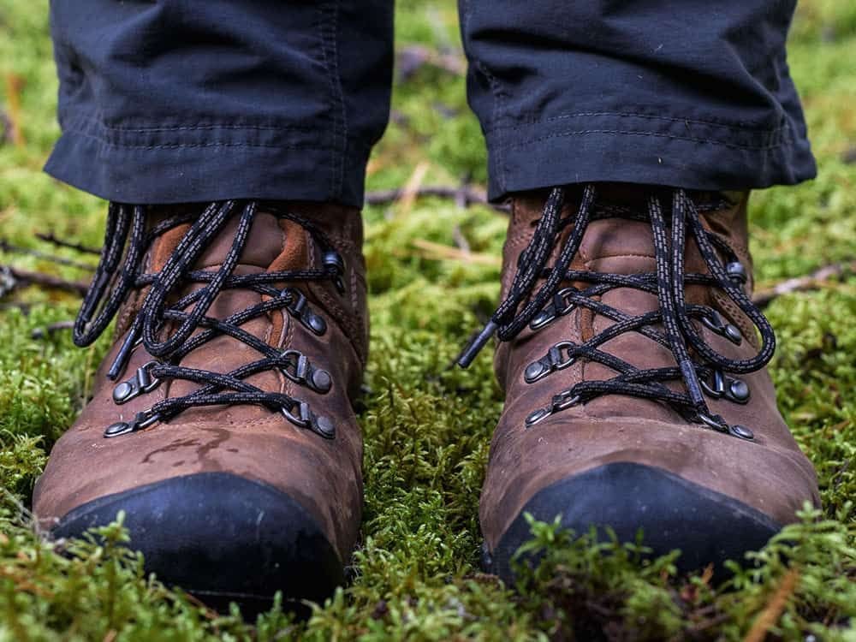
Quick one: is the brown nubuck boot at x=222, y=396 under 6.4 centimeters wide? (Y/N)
N.
